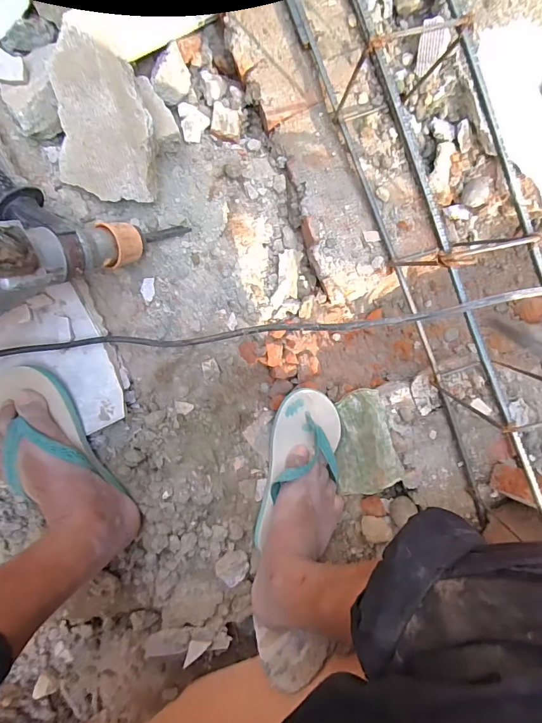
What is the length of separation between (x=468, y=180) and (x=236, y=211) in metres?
0.324

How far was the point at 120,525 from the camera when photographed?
1.740ft

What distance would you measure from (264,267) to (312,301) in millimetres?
93

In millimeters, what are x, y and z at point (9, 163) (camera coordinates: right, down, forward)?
(-332, -252, 509)

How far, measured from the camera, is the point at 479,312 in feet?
2.184

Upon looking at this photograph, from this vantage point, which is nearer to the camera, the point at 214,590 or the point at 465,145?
the point at 465,145

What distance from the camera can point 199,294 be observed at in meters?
0.596

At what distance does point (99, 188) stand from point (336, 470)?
1.757 feet

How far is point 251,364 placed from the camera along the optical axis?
635mm

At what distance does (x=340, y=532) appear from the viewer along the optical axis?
0.637 metres

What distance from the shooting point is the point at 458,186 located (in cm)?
54.2

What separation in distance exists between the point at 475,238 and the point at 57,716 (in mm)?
972

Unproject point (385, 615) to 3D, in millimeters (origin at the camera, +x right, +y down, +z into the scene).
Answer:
(96, 213, 337)

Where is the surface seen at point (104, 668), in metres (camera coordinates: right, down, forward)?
(-0.266, 0.491, 0.641)

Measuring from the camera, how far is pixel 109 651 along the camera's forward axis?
25.74 inches

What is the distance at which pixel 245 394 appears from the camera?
0.646m

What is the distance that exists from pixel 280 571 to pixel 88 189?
0.568m

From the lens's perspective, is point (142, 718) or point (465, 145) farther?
point (142, 718)

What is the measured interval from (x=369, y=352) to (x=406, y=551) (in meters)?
0.368

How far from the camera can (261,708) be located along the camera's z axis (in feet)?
1.920

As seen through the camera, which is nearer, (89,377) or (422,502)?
(89,377)
